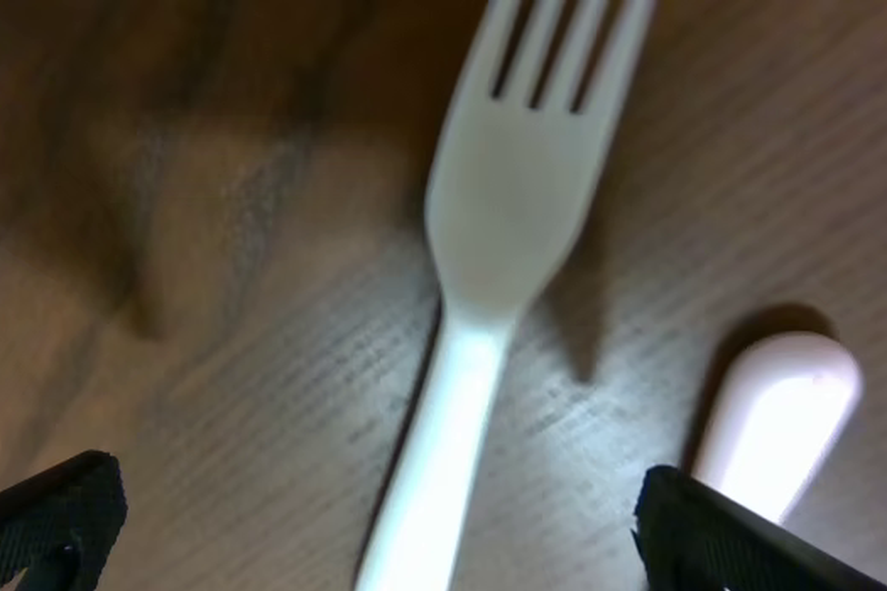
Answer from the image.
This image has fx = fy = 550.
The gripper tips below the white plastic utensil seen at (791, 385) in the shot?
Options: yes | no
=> yes
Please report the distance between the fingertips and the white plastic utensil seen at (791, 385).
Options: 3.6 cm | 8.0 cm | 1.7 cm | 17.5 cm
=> 8.0 cm
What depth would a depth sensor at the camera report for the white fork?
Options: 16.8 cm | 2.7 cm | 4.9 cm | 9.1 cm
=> 9.1 cm
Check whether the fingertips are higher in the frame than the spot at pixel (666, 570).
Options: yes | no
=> yes
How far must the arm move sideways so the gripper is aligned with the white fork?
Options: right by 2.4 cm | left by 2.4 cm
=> right by 2.4 cm
